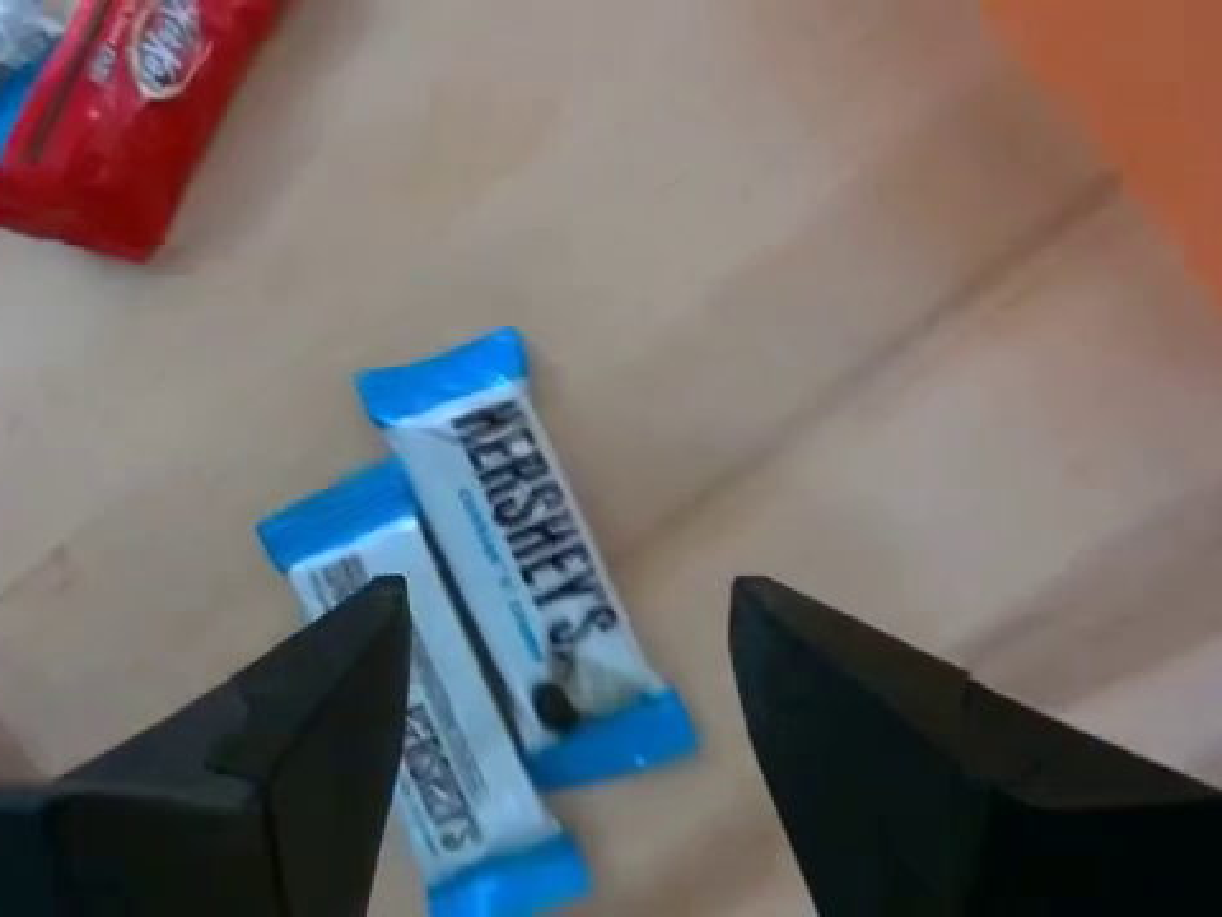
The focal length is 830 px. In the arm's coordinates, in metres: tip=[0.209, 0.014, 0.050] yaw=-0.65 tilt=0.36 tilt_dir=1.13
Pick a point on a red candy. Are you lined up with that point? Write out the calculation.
Red candy: at (138, 80)
Spot straight below the gripper: (572, 563)
Error right in the image ≈ -0.085 m
Error up in the image ≈ 0.096 m
Image right, in the arm's axes = (cos(yaw), sin(yaw)) = (cos(-0.65), sin(-0.65)) = (0.796, -0.605)
Image up, in the arm's axes = (-sin(yaw), cos(yaw)) = (0.605, 0.796)
Move = error right * image right + error up * image up = -0.085 * (0.796, -0.605) + 0.096 * (0.605, 0.796) = (-0.010, 0.128) m
Goal = tip + move = (0.209, 0.014) + (-0.010, 0.128) = (0.199, 0.142) m
Length of the move = sqrt((-0.010)^2 + 0.128^2) = 0.128 m
Lined up (within 0.02 m)? 0.128 >= 0.02, so no
